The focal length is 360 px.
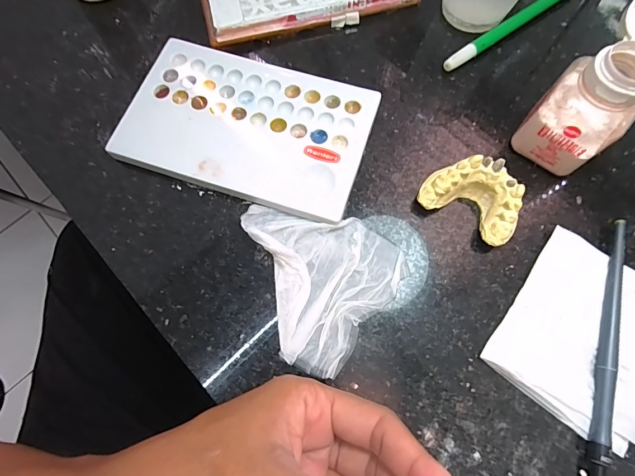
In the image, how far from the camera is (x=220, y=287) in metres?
0.208

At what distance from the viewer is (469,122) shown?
23.6cm

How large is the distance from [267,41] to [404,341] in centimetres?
22.4

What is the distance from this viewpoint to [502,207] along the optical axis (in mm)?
199

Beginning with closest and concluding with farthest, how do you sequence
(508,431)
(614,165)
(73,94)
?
(508,431) < (614,165) < (73,94)

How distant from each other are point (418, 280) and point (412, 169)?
7.2 centimetres

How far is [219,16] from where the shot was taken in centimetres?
24.6

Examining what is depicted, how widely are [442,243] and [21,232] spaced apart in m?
1.283

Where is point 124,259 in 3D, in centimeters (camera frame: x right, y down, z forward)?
(-11.6, 1.3, 21.5)

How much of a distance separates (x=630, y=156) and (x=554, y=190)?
2.23 inches

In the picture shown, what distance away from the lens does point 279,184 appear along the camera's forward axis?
0.216 metres

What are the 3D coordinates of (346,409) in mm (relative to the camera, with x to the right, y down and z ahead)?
(13, 74, 153)

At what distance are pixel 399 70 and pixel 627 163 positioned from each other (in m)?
0.156

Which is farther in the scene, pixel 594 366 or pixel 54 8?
pixel 54 8

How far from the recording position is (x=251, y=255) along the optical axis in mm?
212

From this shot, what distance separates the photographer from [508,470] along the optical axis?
17.7cm

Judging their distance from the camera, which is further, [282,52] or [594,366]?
[282,52]

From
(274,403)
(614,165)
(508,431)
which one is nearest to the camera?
(274,403)

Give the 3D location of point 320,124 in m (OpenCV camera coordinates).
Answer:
(0.002, -0.072, 0.225)

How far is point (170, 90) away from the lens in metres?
0.233

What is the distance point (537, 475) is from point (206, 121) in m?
0.268

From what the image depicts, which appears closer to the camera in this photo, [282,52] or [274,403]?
[274,403]

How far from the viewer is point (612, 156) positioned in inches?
8.85
